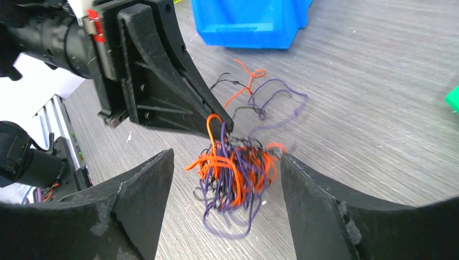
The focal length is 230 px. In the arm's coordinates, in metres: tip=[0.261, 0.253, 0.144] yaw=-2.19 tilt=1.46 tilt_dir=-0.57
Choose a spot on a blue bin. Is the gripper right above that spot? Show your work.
Blue bin: pixel (223, 16)
Going straight down, the gripper lands at: (250, 179)
Gap right in the image ≈ -0.050 m
Gap up in the image ≈ 0.313 m
Image right, in the arm's axes = (cos(yaw), sin(yaw)) = (cos(-2.19), sin(-2.19)) = (-0.580, -0.814)
Image up, in the arm's axes = (-sin(yaw), cos(yaw)) = (0.814, -0.580)
Move = gap right × image right + gap up × image up = -0.050 × (-0.580, -0.814) + 0.313 × (0.814, -0.580) = (0.284, -0.141) m
Goal = tip + move = (0.261, 0.253) + (0.284, -0.141) = (0.545, 0.112) m
Length of the move = √(0.284² + (-0.141)²) = 0.317 m
Lined up (within 0.02 m)? 0.317 ≥ 0.02, so no
